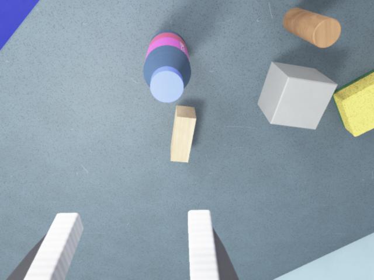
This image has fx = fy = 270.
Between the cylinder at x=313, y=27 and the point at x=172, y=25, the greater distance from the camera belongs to the point at x=172, y=25.
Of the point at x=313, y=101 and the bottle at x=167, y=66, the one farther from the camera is the point at x=313, y=101.
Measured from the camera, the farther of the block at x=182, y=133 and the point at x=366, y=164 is the point at x=366, y=164.
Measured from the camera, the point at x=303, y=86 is 318 mm away.
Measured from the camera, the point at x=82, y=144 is 421 mm away.
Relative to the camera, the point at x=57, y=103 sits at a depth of 381 mm.
